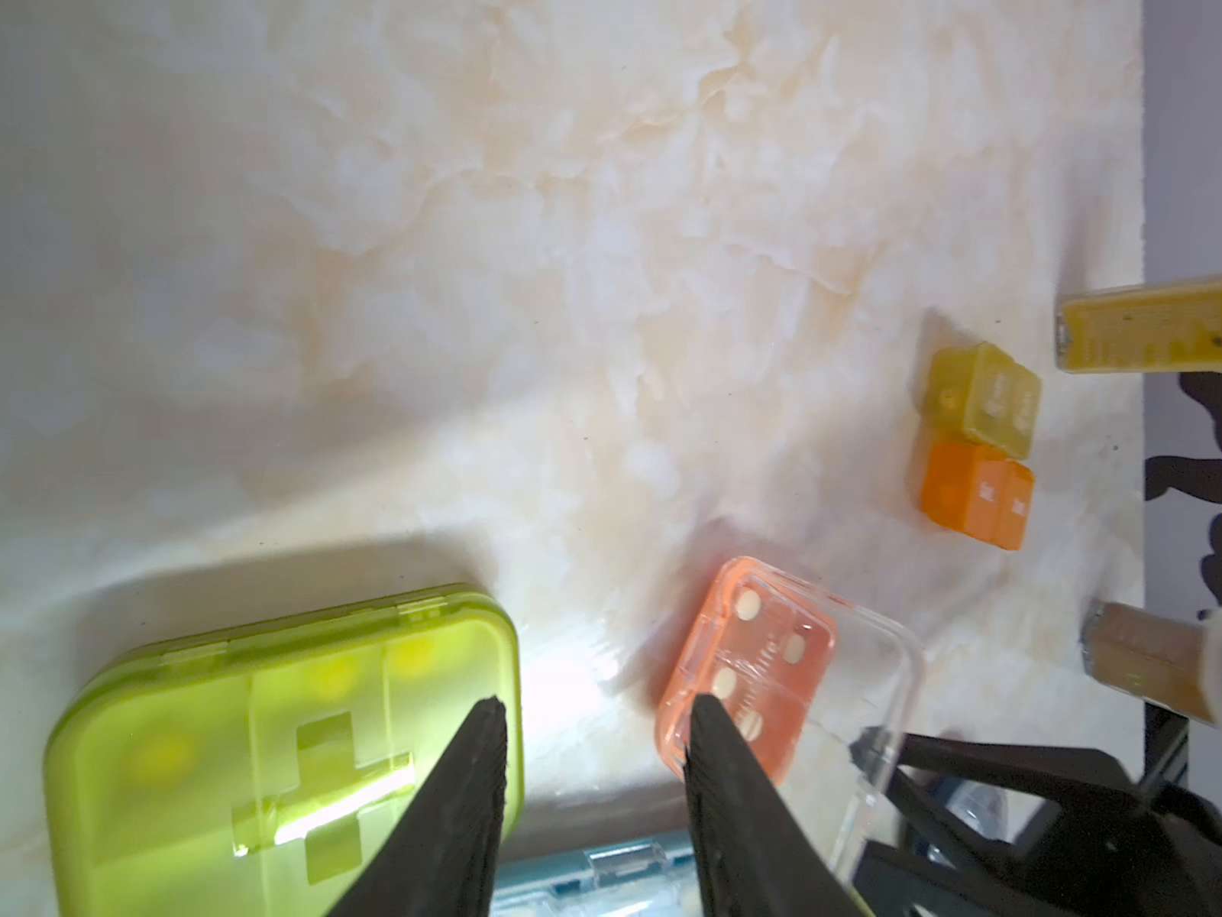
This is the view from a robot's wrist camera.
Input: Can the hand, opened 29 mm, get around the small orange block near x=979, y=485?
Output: No.
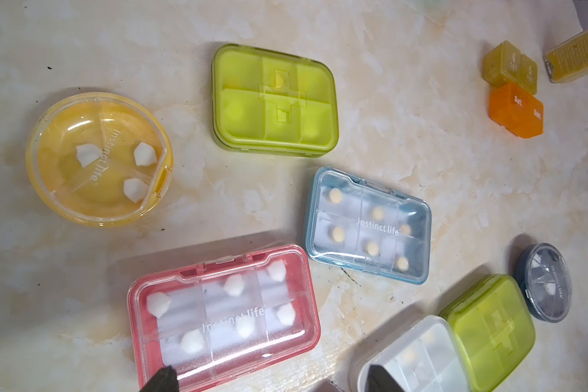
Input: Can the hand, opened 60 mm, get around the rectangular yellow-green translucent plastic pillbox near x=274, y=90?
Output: No.
